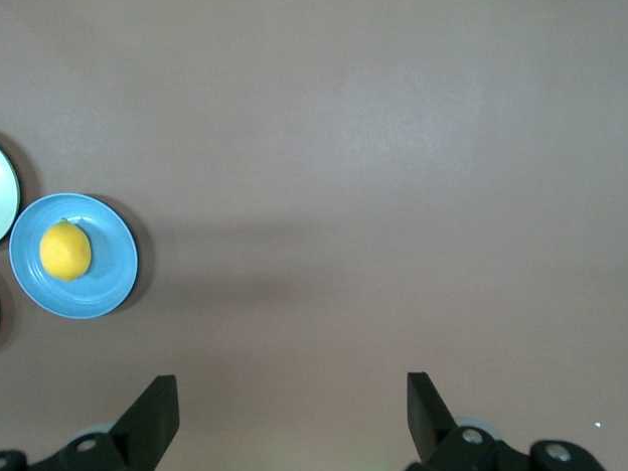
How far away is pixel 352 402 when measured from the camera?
0.65 metres

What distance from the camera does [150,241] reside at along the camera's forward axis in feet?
2.02

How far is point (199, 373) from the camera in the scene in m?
0.65

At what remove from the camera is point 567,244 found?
0.59 metres

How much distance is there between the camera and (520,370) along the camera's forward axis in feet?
2.06

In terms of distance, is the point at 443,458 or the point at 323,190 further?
the point at 323,190

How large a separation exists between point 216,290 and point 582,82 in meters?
0.63

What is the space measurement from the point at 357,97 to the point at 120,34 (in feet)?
1.17

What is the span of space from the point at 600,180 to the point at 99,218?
2.508 ft

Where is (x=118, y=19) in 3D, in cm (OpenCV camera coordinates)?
(-28.4, -31.3, 56.4)

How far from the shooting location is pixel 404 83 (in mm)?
563

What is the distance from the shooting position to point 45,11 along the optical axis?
0.57 metres

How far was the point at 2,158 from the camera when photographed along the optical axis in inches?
23.19

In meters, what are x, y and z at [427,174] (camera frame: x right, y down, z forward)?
(0.170, -0.092, 0.583)

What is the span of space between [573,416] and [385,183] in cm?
50.2

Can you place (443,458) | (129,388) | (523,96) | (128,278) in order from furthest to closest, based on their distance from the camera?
(129,388)
(128,278)
(523,96)
(443,458)

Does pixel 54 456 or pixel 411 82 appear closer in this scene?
pixel 54 456

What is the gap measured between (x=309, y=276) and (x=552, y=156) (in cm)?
40.8

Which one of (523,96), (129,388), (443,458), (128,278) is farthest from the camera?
(129,388)

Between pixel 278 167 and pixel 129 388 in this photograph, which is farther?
pixel 129 388

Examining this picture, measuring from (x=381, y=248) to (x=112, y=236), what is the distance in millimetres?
419

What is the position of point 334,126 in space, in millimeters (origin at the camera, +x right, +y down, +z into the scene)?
(31, -162, 577)

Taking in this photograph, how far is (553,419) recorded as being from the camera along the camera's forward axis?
0.64m
